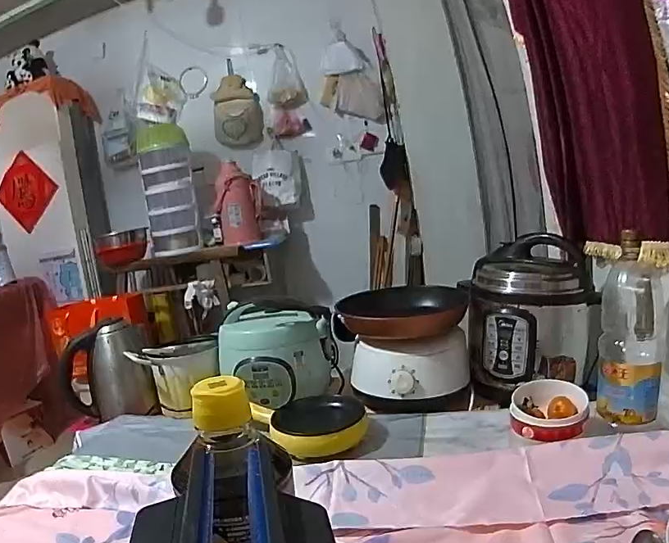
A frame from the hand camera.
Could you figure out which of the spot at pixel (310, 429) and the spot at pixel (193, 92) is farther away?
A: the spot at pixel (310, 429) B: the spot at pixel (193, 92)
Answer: B
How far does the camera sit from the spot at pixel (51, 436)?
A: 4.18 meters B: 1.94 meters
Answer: B
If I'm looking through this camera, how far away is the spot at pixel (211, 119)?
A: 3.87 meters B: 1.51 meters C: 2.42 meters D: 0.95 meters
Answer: C
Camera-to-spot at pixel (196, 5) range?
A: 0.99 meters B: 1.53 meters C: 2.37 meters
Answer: C
